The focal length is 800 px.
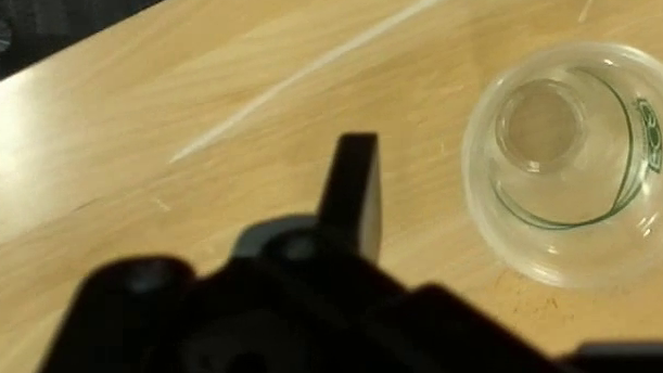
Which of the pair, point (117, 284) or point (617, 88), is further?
point (617, 88)

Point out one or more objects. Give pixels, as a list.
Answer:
- green-printed clear tapered plastic tumbler (587,165)

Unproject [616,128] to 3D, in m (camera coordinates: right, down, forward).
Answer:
(0.149, -0.030, 0.400)

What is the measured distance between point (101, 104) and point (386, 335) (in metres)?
0.376

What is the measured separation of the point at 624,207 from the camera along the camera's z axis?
0.403 meters

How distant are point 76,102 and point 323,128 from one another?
12.9 centimetres

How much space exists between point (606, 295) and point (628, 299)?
1.3 cm

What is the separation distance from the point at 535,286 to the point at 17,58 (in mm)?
1231

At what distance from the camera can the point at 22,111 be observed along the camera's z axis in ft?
1.464

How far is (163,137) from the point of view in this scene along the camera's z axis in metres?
0.437

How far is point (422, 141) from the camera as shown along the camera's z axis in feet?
1.369

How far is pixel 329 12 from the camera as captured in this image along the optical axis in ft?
1.366

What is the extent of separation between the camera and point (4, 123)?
448 mm

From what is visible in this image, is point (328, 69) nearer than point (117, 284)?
No

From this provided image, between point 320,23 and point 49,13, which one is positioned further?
point 49,13

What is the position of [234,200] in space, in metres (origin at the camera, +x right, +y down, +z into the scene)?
(-0.049, 0.007, 0.436)

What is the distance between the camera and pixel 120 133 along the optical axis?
1.445ft

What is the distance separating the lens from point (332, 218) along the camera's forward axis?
5.03 inches
